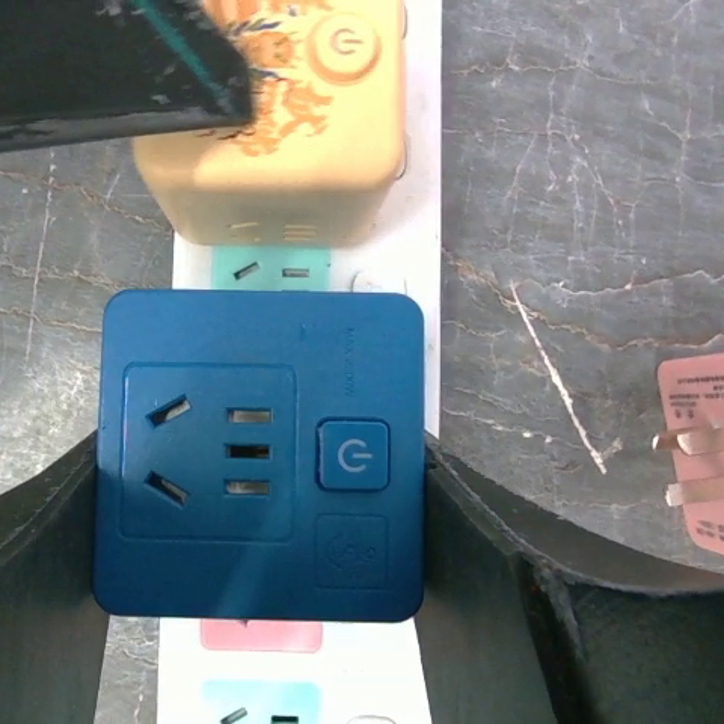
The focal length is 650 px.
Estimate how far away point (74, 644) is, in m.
0.104
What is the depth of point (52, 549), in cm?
9.3
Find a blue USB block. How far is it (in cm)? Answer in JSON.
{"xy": [261, 438], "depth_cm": 11.6}
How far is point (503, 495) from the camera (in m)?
0.101
